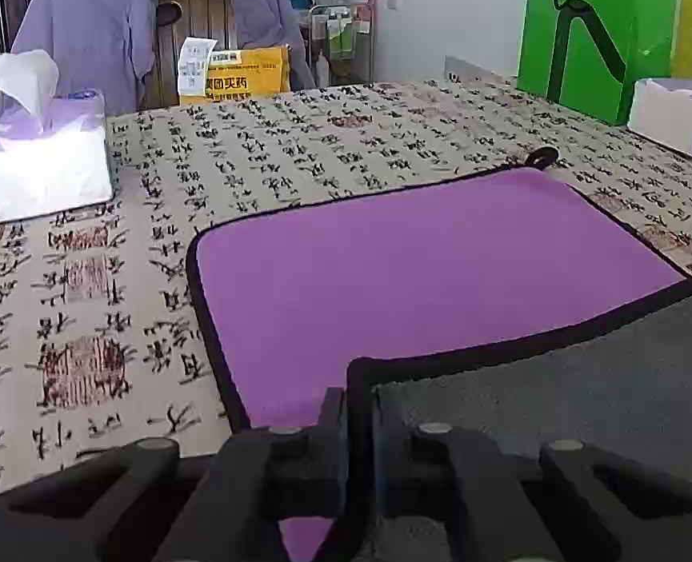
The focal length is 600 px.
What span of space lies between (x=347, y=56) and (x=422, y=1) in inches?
15.12

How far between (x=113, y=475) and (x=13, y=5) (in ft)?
16.218

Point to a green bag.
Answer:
(600, 3)

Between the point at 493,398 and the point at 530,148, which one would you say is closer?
the point at 493,398

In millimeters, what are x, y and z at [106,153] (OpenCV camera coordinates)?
(-185, -97, 429)

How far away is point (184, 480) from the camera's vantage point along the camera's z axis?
0.086 m

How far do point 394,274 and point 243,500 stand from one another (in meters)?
0.276

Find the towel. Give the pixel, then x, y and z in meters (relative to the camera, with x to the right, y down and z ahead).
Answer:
[404,275], at (0.034, -0.003, 0.347)

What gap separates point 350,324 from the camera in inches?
12.08

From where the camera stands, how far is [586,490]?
74 mm

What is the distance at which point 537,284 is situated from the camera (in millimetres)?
338

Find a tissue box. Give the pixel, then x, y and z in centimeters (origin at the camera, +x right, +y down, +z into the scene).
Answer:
(48, 155), at (-22.3, -9.2, 40.2)

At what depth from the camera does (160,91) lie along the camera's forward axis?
3.385 feet

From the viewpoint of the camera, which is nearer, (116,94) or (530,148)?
(530,148)

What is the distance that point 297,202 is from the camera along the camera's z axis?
0.439 metres

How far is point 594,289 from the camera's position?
1.089 ft

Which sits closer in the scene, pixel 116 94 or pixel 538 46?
pixel 538 46

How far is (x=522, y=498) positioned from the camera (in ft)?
0.247

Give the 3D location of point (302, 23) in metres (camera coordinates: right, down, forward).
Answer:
(-0.155, -0.901, 1.960)

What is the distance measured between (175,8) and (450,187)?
0.785 metres

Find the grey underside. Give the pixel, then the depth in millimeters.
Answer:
(644, 363), 199 millimeters
